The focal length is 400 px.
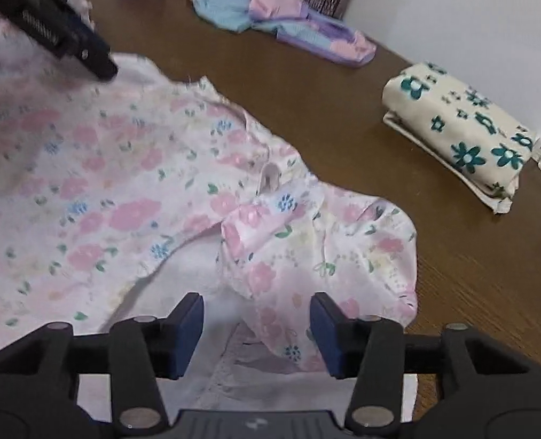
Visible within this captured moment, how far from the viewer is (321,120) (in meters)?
0.35

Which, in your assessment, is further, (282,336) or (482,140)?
(482,140)

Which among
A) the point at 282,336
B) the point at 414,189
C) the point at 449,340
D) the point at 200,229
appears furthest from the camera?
the point at 414,189

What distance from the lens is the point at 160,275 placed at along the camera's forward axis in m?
0.20

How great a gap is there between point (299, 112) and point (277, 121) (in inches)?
1.26

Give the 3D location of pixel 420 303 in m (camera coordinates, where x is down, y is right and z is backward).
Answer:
(0.056, 0.099, -0.248)

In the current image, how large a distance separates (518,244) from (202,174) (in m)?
0.30

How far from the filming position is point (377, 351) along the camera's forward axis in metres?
0.08

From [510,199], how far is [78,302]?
373 millimetres

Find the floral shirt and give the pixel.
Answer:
(56, 186)

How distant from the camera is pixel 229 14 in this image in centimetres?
44.1

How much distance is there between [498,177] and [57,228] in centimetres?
35.9

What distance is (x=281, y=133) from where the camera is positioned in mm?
323

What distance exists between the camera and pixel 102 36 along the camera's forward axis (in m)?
0.35

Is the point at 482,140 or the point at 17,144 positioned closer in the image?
the point at 17,144

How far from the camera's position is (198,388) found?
165 millimetres

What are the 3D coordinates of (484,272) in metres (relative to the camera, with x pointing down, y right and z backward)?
(0.044, 0.172, -0.288)

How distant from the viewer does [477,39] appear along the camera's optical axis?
0.48 meters
